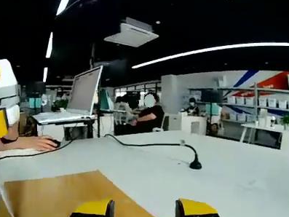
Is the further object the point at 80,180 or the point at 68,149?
the point at 68,149

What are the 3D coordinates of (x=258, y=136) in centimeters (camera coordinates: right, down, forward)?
(342.0, 69.6, 363.5)

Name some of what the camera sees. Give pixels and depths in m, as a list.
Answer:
- long white table [264, 196]: 0.206 m
- gooseneck microphone [194, 164]: 0.391 m
- monitor [84, 92]: 0.759 m

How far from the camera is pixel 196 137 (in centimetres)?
89.9

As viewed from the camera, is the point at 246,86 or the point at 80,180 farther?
the point at 246,86

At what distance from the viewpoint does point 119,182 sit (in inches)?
11.93

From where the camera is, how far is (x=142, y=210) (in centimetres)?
16.8

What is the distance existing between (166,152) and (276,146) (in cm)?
450.5

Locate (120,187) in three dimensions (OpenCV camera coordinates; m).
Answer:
(-0.050, 0.159, 0.280)

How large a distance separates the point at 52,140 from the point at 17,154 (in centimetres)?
16.3

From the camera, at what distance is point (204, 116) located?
413.8 cm

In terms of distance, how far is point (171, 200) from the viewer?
236 mm

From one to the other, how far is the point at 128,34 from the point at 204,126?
2981 mm

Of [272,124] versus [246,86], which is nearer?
[272,124]

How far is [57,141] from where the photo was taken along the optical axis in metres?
0.549

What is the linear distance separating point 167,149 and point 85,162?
0.323m

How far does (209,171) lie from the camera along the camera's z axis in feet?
1.209

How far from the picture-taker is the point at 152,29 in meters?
3.052
